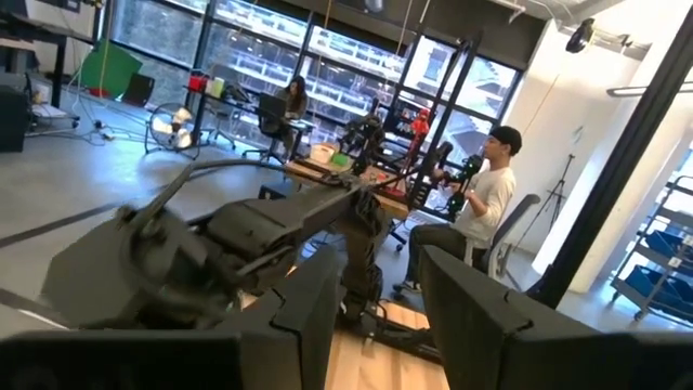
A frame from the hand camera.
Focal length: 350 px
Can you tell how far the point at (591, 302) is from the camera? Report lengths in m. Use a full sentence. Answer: From the lens, the point at (591, 302) is about 3.89 m away.
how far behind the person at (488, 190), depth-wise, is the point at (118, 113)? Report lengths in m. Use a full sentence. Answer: The depth of the point at (118, 113) minus the depth of the person at (488, 190) comes out to 2.00 m.
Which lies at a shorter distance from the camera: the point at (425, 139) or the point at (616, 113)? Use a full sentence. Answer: Between the point at (425, 139) and the point at (616, 113), the one that comes first in depth is the point at (425, 139).
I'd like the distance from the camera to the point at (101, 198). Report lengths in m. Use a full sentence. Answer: The point at (101, 198) is at a depth of 2.57 m.
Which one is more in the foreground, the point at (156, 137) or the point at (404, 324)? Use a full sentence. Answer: Between the point at (156, 137) and the point at (404, 324), the one that comes first in depth is the point at (404, 324).
